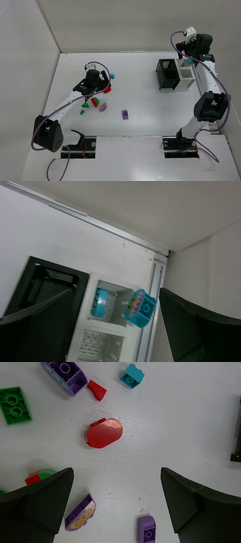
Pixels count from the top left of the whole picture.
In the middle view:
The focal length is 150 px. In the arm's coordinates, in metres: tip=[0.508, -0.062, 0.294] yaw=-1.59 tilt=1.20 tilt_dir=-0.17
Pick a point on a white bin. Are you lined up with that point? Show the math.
White bin: pixel (117, 282)
Going straight down, the gripper lands at: (92, 303)
Gap right in the image ≈ 0.046 m
Gap up in the image ≈ 0.043 m
Image right, in the arm's axes = (cos(yaw), sin(yaw)) = (cos(-1.59), sin(-1.59)) = (-0.019, -1.000)
Image up, in the arm's axes = (-sin(yaw), cos(yaw)) = (1.000, -0.019)
Move = gap right * image right + gap up * image up = 0.046 * (-0.019, -1.000) + 0.043 * (1.000, -0.019) = (0.042, -0.047) m
New position = tip + move = (0.508, -0.062) + (0.042, -0.047) = (0.550, -0.109) m
Length of the move = sqrt(0.042^2 + (-0.047)^2) = 0.063 m
Lined up (within 0.02 m)? 0.063 >= 0.02, so no
